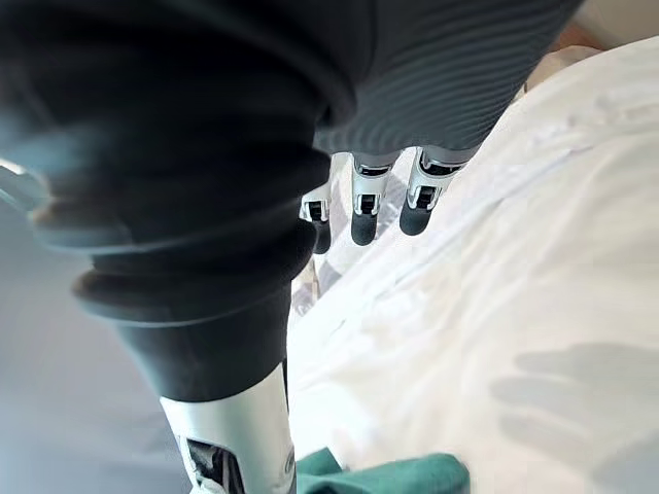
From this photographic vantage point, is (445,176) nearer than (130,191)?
No

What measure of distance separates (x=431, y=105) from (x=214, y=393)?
81 mm

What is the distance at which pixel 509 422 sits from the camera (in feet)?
0.417

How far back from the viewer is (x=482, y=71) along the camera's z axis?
6.5 cm

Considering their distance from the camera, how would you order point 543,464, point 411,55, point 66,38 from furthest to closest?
point 543,464 → point 411,55 → point 66,38

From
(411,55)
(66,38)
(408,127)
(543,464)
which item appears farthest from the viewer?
(543,464)

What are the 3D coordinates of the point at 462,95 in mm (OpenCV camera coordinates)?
(32, -37, 70)

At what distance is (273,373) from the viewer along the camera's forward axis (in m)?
0.074

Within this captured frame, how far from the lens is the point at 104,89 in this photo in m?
0.040

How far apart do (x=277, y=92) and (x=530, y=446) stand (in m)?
0.145

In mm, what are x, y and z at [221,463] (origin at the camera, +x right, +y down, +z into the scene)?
(-23, 47, 71)

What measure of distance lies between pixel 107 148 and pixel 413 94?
0.196 ft

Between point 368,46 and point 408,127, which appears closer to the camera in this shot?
point 368,46

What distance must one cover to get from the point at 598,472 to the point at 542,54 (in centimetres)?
12.4

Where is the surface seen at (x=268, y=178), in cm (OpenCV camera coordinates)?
(-0.9, -1.4, 5.2)

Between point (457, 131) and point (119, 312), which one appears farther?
point (457, 131)

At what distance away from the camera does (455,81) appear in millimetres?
66

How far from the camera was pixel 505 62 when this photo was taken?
63mm

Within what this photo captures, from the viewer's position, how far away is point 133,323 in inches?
2.26

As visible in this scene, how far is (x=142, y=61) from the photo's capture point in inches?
1.58

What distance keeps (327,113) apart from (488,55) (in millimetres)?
34

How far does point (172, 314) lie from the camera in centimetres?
5.6
